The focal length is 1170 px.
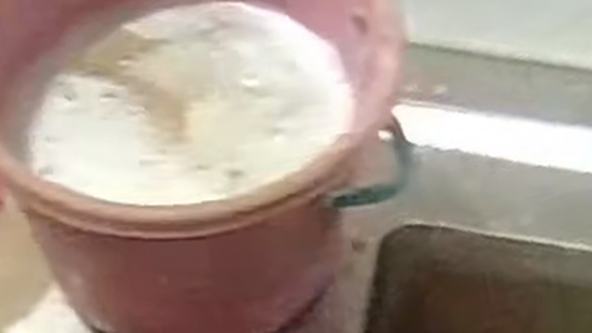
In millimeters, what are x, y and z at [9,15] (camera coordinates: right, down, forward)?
(-118, -62, 480)

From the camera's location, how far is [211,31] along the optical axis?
513 mm

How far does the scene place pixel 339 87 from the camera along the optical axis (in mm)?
505

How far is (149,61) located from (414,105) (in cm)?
15.9

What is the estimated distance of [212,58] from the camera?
1.661 feet

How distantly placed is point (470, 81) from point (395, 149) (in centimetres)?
14.3

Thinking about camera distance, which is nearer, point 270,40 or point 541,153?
point 270,40

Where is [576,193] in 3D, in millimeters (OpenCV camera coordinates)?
(138, 14, 584)

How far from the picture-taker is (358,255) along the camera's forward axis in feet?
1.804

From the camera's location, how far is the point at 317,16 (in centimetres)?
54.2

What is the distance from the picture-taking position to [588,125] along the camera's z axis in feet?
1.972

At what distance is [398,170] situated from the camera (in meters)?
0.474

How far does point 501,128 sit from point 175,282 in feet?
0.674

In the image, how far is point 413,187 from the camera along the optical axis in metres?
0.576

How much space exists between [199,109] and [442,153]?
0.492 ft

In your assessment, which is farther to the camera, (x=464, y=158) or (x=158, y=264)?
(x=464, y=158)

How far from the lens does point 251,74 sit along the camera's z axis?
0.503 meters

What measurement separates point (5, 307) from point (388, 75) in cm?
22.6

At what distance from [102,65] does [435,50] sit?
0.185 meters

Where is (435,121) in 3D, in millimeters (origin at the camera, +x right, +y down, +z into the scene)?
(71, -23, 601)
